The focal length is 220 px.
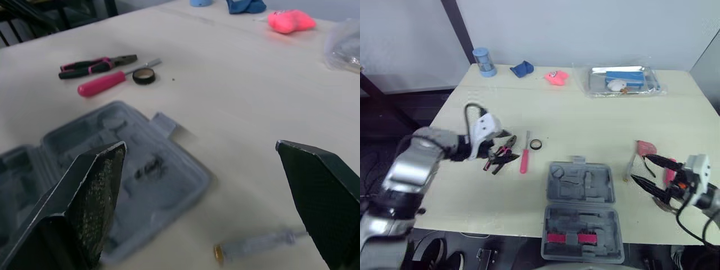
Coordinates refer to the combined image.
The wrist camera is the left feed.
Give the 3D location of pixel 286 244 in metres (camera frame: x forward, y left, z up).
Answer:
(0.176, -0.088, -0.090)

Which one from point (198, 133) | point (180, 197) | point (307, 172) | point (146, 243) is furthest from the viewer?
point (198, 133)

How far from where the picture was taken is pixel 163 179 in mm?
235

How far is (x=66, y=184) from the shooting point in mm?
61

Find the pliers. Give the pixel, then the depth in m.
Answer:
(95, 65), 0.429 m

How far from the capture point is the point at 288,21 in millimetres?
464

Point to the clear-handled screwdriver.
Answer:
(259,246)

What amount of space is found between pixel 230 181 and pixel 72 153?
0.19 m

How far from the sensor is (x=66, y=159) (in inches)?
10.42

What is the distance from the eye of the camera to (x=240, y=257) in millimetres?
174

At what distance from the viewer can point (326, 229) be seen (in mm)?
69

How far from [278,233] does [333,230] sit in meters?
0.14

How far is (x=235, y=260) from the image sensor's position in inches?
6.82

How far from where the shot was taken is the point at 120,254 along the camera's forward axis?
0.570ft

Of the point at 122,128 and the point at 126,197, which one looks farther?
the point at 122,128

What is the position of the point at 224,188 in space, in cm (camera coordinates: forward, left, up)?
(22.0, -4.6, -5.5)

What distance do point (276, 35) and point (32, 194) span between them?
536 mm

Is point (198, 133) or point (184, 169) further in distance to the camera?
point (198, 133)

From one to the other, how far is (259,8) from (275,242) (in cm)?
62.2
